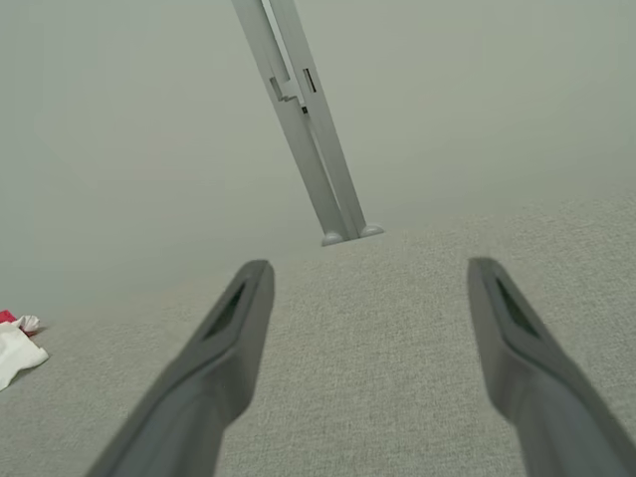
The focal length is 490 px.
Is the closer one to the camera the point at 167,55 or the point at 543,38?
the point at 543,38

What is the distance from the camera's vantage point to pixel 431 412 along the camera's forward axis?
26.0cm

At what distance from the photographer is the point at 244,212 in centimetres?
83.2

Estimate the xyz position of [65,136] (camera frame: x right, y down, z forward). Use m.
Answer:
(-0.405, -0.163, 0.812)

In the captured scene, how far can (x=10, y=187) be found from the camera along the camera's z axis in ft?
2.868

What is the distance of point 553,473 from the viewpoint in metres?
0.066

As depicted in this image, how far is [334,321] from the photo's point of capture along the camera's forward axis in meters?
0.361

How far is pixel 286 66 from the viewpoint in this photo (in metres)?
0.705

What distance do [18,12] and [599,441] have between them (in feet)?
2.901

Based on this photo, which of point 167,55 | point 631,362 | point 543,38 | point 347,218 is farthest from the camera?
point 347,218

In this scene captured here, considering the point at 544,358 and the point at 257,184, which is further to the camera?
the point at 257,184

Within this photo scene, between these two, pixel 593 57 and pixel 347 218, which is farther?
pixel 347 218

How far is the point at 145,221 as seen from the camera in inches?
34.24

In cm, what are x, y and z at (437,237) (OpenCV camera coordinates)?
(10.7, -0.1, 43.2)

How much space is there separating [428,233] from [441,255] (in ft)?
0.179

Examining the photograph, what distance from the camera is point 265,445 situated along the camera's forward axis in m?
0.281

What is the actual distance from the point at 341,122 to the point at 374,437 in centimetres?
54.2

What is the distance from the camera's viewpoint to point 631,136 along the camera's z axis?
670 mm

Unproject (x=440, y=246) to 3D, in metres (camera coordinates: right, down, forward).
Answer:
(0.105, 0.007, 0.412)

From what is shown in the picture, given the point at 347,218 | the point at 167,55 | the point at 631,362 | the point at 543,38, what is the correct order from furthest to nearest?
the point at 347,218
the point at 167,55
the point at 543,38
the point at 631,362

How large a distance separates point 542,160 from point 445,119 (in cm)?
16.0

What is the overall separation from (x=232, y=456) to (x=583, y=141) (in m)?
0.646

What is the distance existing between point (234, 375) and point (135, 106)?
2.516 feet
